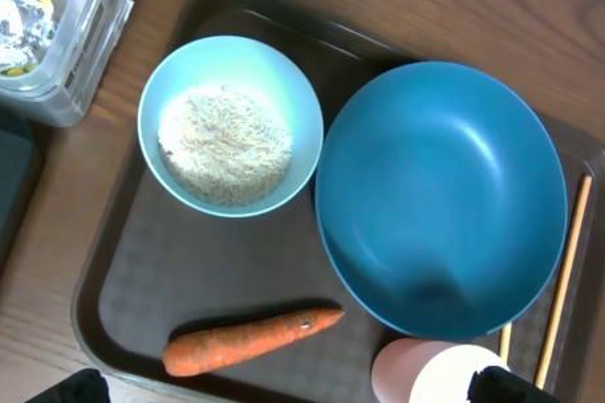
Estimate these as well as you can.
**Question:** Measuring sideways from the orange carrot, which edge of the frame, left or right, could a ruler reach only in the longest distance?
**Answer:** Right

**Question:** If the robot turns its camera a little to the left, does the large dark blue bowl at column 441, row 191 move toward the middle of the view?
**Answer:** No

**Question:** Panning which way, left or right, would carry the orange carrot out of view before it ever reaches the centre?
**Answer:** Right

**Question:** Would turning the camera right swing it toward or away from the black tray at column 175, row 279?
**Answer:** Away from

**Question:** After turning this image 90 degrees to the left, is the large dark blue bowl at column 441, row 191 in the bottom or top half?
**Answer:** Top

